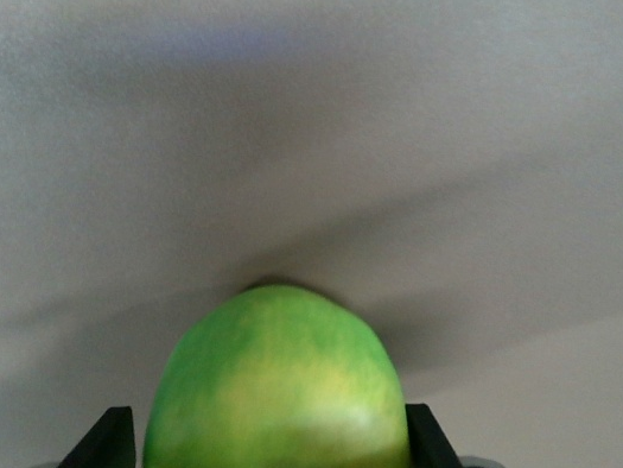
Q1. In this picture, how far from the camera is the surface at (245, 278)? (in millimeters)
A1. 162 mm.

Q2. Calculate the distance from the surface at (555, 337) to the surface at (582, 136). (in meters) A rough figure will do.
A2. 0.08 m.

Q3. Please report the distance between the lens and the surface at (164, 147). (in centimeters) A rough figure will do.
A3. 14 cm.

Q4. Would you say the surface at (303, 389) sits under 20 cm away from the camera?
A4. Yes.

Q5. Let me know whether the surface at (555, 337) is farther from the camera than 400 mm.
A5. No.

